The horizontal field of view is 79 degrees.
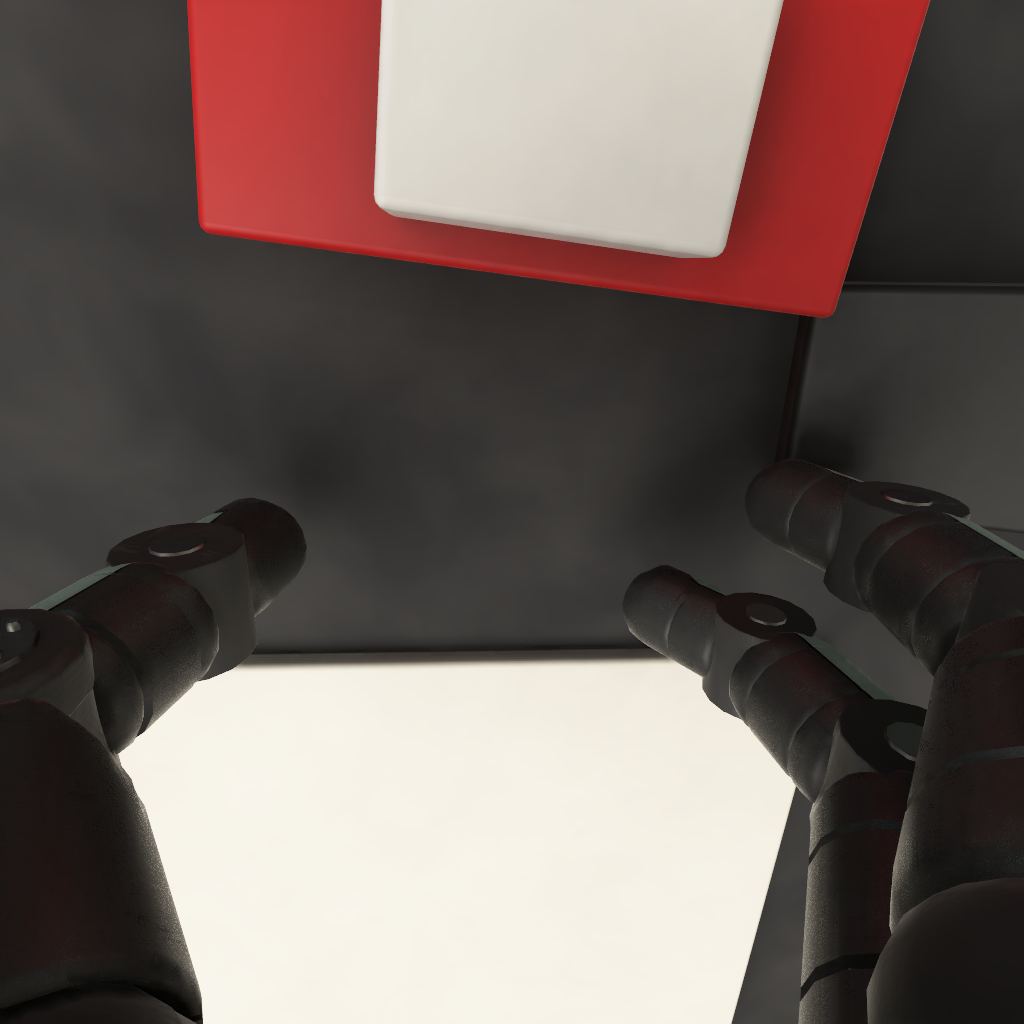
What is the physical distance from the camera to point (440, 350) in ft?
0.529

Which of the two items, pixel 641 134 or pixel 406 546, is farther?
pixel 406 546

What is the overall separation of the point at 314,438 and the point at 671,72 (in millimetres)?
117

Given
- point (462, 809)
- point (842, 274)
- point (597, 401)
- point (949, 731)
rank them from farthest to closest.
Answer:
point (462, 809)
point (597, 401)
point (842, 274)
point (949, 731)

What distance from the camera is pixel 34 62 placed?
5.21 inches

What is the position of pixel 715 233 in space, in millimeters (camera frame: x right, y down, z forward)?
(34, -47, 104)

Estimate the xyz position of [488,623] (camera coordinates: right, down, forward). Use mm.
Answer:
(-7, 35, 194)

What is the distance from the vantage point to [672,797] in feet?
0.712

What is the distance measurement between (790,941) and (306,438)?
28.8 centimetres

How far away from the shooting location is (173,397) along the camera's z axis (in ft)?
0.528

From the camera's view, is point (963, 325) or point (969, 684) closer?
point (969, 684)

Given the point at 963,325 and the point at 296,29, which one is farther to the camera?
the point at 963,325

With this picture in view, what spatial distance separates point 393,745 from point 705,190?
0.578 ft

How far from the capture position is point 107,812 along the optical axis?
0.215ft

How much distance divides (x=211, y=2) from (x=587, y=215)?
0.239 ft

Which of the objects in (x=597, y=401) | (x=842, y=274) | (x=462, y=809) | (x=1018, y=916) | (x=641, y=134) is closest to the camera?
(x=1018, y=916)

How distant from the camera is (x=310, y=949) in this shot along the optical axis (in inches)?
9.18

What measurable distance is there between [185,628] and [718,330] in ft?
0.471

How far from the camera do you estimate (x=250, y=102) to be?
4.29 inches

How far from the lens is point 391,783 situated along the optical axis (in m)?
0.205

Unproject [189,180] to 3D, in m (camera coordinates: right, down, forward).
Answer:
(-0.075, -0.077, 0.143)

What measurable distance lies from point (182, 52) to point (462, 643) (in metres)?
0.165

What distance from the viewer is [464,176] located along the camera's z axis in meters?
0.098
